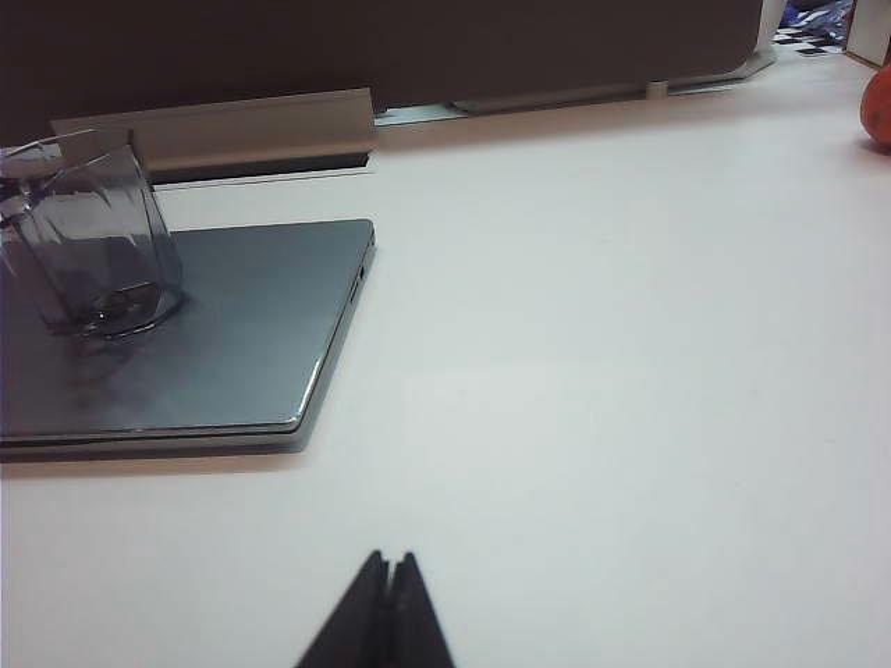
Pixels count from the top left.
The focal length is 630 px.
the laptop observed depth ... 333 mm
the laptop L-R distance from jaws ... Left: 114 mm
